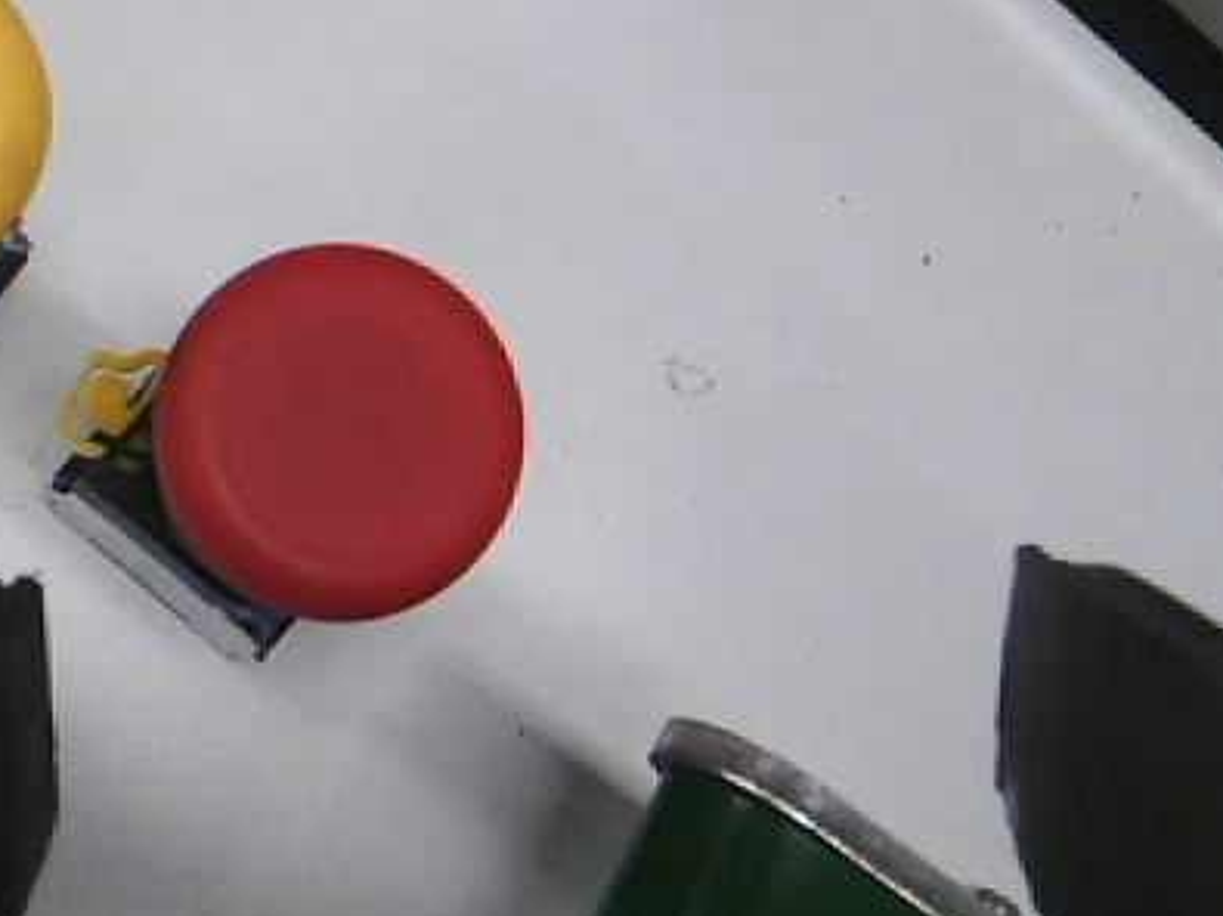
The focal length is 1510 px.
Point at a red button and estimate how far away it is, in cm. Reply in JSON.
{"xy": [342, 406], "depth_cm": 15.3}
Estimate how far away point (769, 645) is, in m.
0.25
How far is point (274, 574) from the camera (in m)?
0.15
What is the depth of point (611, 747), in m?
0.23
